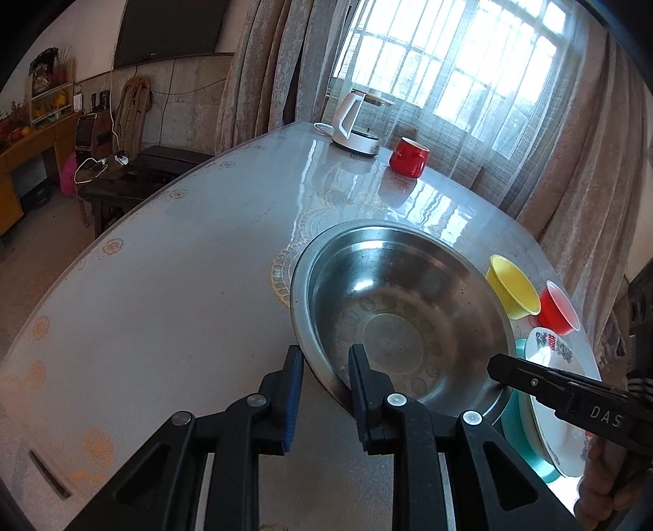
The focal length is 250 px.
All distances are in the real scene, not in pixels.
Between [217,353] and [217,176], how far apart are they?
28.5cm

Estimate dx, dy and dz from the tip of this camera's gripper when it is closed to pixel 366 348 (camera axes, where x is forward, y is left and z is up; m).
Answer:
(0.052, -0.032, -0.013)

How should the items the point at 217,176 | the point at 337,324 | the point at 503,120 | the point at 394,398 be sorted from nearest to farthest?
the point at 394,398, the point at 337,324, the point at 217,176, the point at 503,120

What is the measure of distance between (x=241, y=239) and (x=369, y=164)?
42.9cm

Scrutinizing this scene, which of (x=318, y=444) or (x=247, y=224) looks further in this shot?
(x=247, y=224)

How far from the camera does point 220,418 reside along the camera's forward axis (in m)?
0.073

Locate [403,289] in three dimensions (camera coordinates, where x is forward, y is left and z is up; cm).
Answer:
(20.9, -6.8, -0.4)

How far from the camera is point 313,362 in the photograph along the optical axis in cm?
11.1

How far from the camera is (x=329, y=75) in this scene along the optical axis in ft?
2.538

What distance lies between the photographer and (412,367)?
0.593ft

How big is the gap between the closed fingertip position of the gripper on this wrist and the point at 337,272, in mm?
69

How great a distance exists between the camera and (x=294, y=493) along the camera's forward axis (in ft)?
0.377

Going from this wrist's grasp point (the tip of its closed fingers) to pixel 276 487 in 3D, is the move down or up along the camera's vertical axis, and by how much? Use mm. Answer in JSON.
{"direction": "down", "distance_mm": 90}

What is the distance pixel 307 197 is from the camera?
0.347 m

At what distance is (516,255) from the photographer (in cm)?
49.1

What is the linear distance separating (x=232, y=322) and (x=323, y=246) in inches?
3.67

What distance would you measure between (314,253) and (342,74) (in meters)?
1.114

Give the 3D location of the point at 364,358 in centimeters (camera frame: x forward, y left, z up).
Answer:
(10.4, -1.7, -3.2)

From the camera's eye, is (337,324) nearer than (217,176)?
Yes

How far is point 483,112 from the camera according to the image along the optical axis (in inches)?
29.20

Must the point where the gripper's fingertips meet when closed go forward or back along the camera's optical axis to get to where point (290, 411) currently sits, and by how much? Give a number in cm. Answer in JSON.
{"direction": "back", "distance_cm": 5.0}

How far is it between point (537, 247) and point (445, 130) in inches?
24.19

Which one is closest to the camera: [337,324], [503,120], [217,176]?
[337,324]

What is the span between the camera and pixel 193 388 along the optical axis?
0.469 feet

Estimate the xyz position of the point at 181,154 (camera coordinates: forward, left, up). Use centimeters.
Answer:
(111.7, 81.5, 74.6)

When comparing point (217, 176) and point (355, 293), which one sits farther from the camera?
point (217, 176)

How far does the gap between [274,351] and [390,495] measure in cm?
13.9
